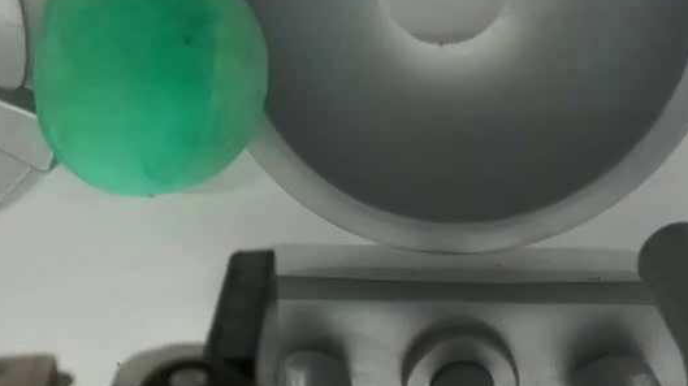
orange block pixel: not in view
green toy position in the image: column 152, row 69
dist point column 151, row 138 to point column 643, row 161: 16.5 cm
